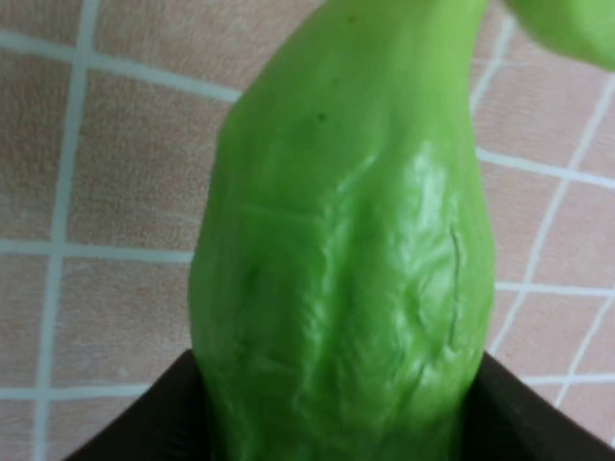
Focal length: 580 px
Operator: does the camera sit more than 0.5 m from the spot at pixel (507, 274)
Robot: no
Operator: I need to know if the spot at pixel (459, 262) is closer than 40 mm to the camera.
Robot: no
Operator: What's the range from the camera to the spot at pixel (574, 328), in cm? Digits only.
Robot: 25.4
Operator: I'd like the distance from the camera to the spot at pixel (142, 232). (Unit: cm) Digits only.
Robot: 17.8
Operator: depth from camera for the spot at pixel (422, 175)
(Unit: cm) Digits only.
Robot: 8.0
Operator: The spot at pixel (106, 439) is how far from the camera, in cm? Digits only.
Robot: 8.3
